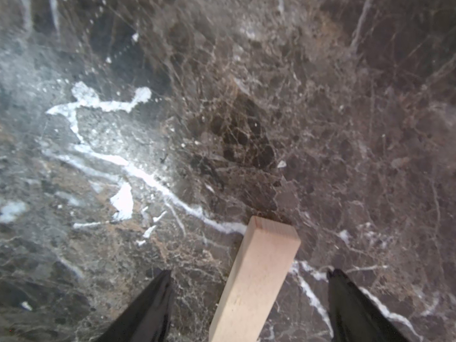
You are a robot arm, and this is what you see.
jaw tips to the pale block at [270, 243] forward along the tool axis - 2.7 cm
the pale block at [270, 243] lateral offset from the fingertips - 1.1 cm to the right
